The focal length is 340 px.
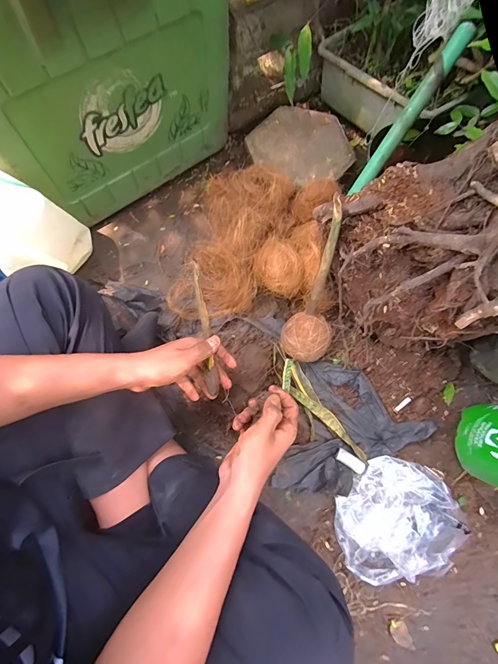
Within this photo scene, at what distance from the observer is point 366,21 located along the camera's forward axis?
63.7 centimetres

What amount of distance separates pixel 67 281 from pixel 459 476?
70.8 centimetres

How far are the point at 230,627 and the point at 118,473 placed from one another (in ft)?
0.740

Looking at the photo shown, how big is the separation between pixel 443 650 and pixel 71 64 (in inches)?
40.52

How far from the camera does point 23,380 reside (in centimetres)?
36.4

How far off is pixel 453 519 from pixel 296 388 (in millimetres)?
325

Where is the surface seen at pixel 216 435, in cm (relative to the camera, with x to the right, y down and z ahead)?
(-5.6, 18.1, 60.5)

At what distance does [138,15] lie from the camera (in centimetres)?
44.9

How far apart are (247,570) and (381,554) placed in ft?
1.022

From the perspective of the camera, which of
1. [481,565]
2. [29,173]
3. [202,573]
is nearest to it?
[202,573]

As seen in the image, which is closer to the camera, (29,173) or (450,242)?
(450,242)

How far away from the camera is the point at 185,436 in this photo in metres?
0.610

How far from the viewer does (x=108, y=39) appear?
45.8 cm

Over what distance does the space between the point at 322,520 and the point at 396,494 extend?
5.25 inches

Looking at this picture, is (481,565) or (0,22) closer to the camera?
(0,22)

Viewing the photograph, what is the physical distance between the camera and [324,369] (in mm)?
632

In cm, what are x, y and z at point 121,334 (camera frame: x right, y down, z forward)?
(-23.3, 0.5, 63.0)

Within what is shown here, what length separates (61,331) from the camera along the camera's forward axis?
1.411 ft

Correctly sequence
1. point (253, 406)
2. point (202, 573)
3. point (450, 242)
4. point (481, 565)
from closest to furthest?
point (202, 573), point (450, 242), point (253, 406), point (481, 565)

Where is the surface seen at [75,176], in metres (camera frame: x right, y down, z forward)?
(-0.291, -0.261, 0.577)

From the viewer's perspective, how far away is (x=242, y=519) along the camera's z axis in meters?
0.374

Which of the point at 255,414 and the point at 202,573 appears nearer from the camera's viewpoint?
the point at 202,573

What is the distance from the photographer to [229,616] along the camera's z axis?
34.4cm
